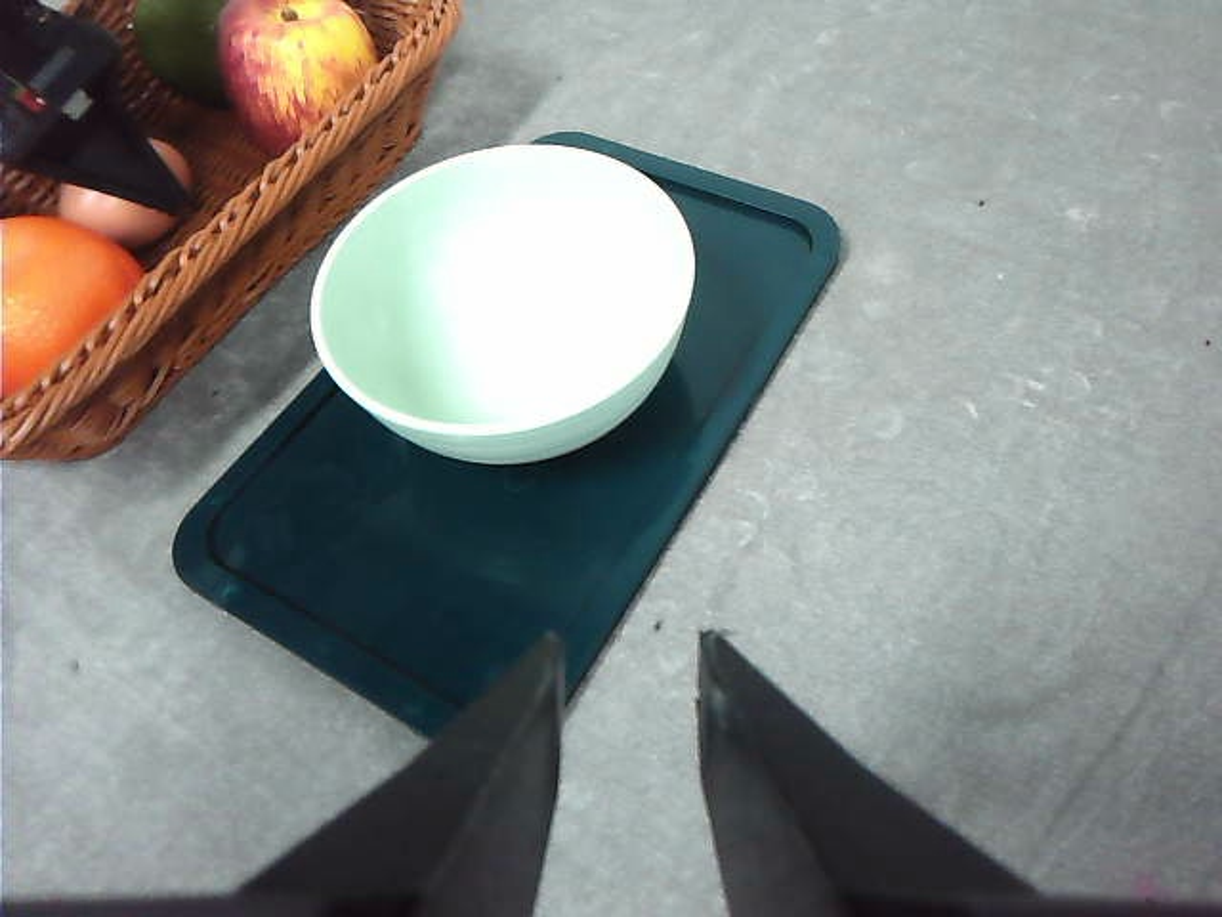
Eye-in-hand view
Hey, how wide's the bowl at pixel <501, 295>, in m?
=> 0.130 metres
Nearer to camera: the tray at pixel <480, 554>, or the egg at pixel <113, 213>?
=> the tray
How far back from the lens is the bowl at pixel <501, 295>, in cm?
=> 35.3 centimetres
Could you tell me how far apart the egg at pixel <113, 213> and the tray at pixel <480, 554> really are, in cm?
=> 23.3 centimetres
